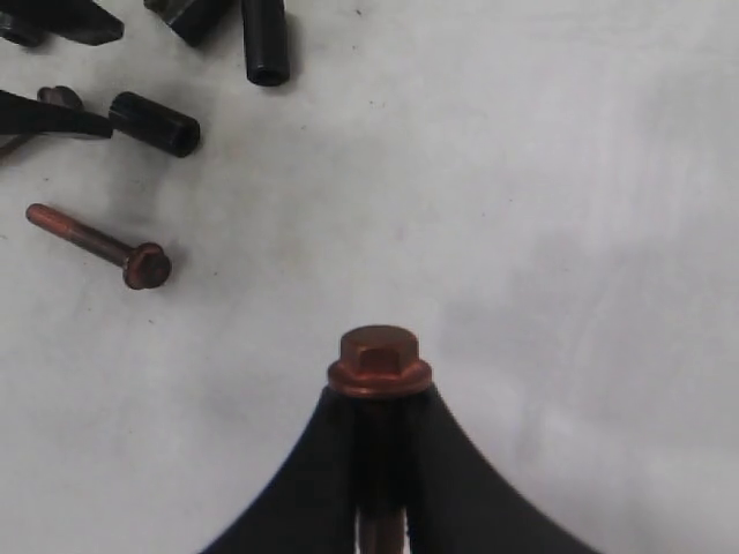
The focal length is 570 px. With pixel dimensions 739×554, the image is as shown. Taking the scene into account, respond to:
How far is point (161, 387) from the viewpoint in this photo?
0.773ft

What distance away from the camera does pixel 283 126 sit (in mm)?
237

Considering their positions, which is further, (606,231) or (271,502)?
(606,231)

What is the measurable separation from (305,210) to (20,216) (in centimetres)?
13.3

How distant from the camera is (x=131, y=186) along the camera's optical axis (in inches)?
9.75

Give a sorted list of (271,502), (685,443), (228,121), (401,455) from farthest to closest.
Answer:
1. (228,121)
2. (685,443)
3. (401,455)
4. (271,502)

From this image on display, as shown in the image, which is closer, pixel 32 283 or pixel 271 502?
pixel 271 502

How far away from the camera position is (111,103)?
0.253 metres

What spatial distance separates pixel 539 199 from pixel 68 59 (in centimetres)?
21.7

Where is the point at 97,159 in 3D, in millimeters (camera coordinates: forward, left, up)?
(252, 122, 41)

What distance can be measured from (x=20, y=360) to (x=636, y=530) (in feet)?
0.839

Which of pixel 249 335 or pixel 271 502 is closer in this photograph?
pixel 271 502

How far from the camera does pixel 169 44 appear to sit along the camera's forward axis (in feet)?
0.821

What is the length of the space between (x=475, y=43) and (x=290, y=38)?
7.7 cm

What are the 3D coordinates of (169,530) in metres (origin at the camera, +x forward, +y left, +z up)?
(0.229, 0.082, -0.111)

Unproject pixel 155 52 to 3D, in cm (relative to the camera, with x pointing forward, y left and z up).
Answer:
(25.1, 9.6, 8.8)

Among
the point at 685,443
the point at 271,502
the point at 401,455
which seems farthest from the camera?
the point at 685,443

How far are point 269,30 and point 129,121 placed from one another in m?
0.069

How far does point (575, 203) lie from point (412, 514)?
145 mm

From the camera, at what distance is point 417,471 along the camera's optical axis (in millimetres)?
88

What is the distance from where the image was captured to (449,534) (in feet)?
0.224

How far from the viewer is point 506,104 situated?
0.722ft

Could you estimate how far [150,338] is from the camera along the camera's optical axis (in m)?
0.239
